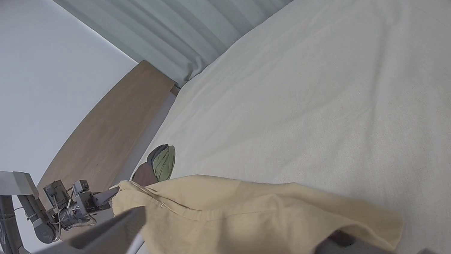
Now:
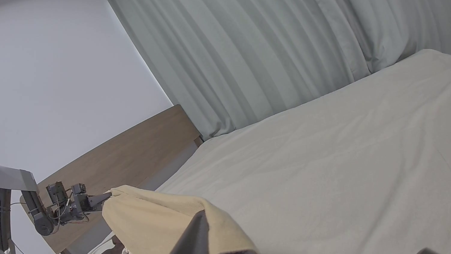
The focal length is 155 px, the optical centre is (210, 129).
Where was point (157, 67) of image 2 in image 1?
[110, 30]
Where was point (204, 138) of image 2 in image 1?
[180, 85]
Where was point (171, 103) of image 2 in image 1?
[135, 62]
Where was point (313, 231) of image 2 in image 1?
[308, 102]
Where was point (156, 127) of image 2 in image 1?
[127, 89]
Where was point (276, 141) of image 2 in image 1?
[248, 54]
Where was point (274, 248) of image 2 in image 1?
[271, 135]
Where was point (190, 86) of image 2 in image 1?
[148, 36]
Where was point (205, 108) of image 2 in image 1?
[171, 53]
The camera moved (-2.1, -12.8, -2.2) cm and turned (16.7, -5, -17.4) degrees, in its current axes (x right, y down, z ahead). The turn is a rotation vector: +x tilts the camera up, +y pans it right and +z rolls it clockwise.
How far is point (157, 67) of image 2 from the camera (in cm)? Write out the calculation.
Same point in image 1: (110, 30)
Lens distortion: too large to triangulate
Depth by eye ≈ 142.5 cm
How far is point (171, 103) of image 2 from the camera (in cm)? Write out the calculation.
Same point in image 1: (135, 62)
Lens distortion: too large to triangulate
Depth by eye ≈ 159.1 cm
